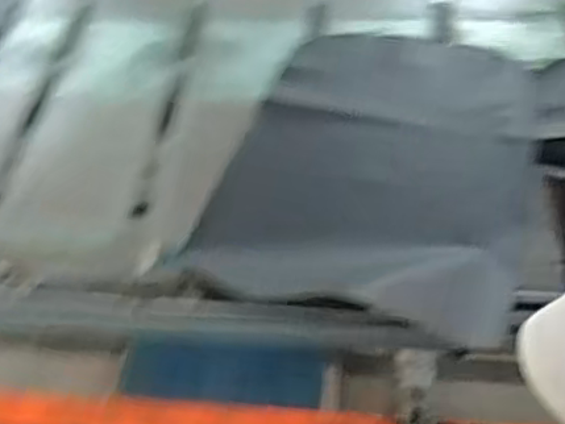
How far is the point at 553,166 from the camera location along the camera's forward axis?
113.5 cm

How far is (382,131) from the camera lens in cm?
121.9

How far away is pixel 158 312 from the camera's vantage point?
3.099ft

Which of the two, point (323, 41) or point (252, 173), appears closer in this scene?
point (252, 173)

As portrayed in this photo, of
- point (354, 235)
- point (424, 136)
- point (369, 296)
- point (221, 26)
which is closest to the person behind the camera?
point (369, 296)

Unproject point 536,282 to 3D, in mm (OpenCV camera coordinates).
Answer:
(318, 88, 958)

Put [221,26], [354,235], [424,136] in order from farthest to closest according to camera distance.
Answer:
[221,26] → [424,136] → [354,235]

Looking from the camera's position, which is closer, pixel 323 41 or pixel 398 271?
pixel 398 271

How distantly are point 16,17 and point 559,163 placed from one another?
3.562 ft

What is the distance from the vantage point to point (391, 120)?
48.83 inches

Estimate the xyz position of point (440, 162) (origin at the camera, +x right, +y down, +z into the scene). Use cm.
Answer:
(24.4, -7.6, 117.6)

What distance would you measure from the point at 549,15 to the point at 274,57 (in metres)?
0.591

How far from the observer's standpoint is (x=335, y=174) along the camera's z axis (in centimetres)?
110.8

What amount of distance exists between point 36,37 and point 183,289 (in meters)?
0.878

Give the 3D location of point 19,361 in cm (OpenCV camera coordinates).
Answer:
(-59.3, 33.7, 168.4)

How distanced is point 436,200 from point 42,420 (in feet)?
2.208

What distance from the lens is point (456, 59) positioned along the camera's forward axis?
1401mm

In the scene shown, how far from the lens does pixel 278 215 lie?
1.064m

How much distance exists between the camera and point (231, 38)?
4.626 feet

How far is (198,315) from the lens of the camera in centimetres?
93.8

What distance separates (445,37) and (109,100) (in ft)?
2.140

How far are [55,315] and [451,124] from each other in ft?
2.274

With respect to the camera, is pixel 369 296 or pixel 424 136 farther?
pixel 424 136
